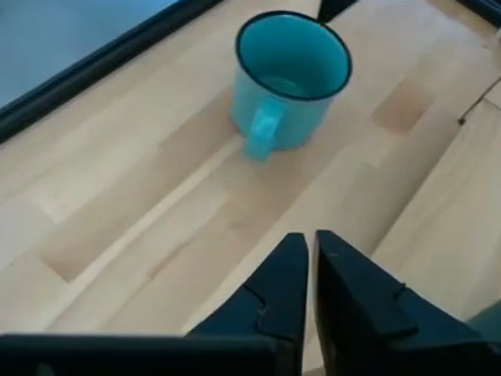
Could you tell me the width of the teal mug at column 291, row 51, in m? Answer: 0.103
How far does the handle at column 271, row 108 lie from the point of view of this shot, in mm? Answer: 388
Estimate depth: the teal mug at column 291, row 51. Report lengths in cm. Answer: 46.9
